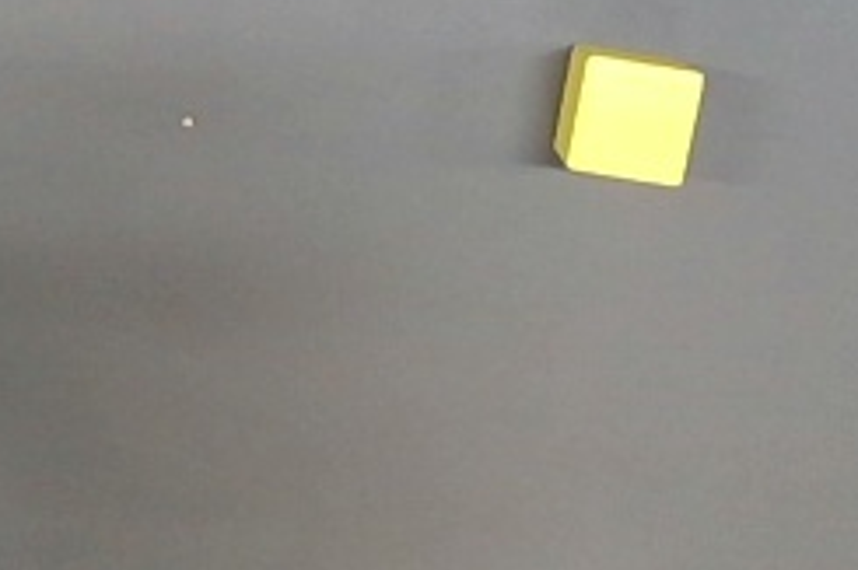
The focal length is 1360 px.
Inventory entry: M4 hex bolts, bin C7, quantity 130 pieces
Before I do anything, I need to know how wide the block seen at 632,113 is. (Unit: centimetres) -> 6.0 cm.
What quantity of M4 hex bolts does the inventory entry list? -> 130 pieces
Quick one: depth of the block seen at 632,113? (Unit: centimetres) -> 56.1 cm.
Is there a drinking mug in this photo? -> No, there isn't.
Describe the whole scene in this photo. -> A bright yellow block sits near the top right of a plain grey surface. A tiny pale speck is visible toward the upper left, and the rest of the surface is empty.
